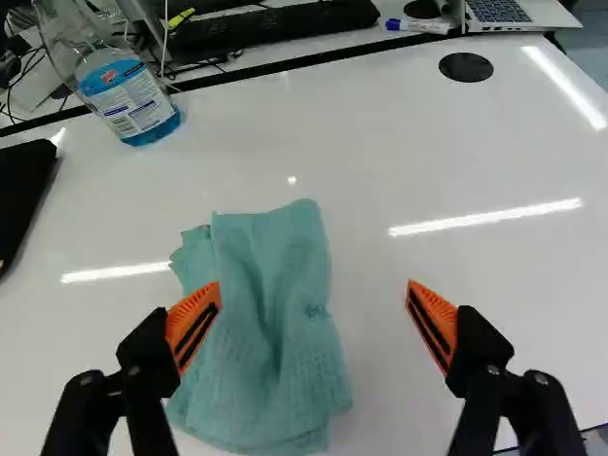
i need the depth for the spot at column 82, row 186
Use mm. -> ~391 millimeters
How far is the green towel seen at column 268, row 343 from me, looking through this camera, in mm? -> ~216 millimeters
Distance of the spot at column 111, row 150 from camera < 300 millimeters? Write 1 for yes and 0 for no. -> 0
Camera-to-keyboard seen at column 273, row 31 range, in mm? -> ~491 millimeters
